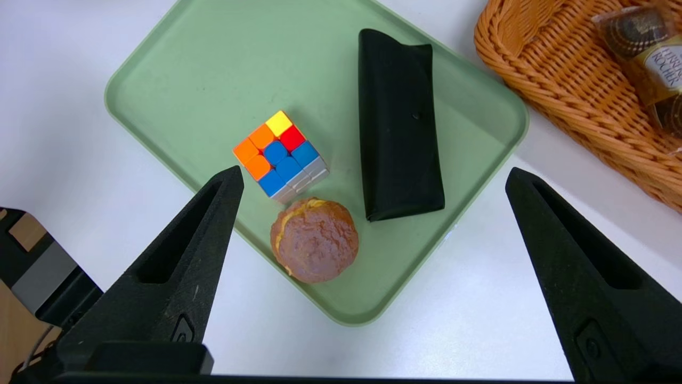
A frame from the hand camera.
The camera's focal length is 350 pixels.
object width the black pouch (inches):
2.6
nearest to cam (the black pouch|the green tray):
black pouch
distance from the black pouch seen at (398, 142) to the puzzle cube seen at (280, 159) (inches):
4.0
